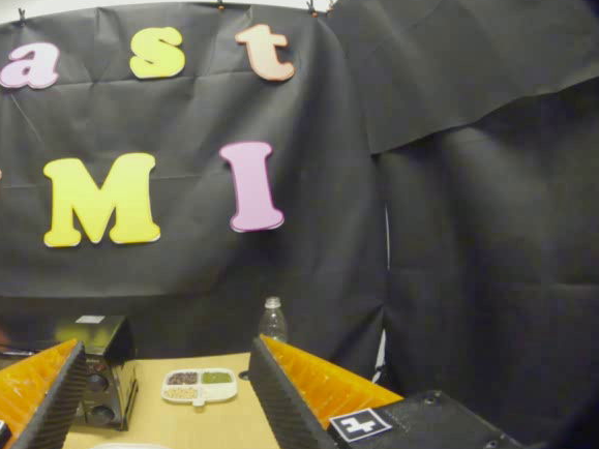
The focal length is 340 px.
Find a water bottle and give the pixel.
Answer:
(274, 319)

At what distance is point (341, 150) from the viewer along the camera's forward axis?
1099mm

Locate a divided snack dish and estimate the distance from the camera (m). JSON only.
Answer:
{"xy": [201, 383], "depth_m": 0.621}

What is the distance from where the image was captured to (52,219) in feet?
2.514

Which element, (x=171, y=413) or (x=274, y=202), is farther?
(x=274, y=202)

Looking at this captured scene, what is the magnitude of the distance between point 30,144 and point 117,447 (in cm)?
99.6

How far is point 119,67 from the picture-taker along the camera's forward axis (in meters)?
0.878

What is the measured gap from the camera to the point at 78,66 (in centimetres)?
81.4

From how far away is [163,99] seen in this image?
36.54 inches

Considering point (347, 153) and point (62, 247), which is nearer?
point (62, 247)

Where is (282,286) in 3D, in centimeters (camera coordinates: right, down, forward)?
(-4.3, 20.9, 99.5)

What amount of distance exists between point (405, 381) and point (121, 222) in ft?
3.547

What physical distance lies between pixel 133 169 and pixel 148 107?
24.4cm

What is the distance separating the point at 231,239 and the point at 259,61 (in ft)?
2.354

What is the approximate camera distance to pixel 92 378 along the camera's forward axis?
36.8 cm

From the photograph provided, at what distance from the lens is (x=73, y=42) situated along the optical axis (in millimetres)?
803

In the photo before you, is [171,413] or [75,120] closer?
[171,413]

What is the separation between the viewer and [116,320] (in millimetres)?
557

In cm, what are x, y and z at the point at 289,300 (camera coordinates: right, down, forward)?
(-2.1, 25.9, 99.6)
